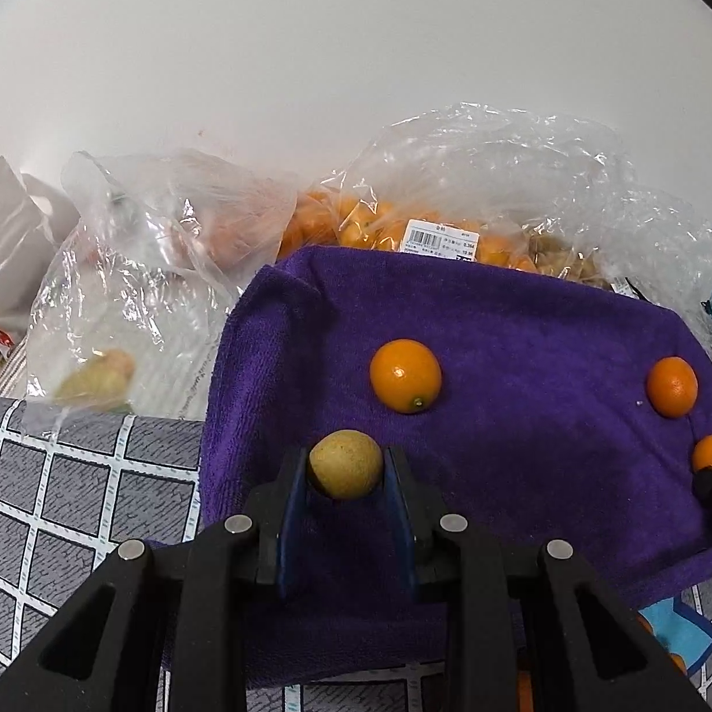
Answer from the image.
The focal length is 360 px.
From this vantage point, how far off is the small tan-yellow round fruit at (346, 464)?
4.2 in
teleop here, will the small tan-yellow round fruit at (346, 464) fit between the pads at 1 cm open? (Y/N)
N
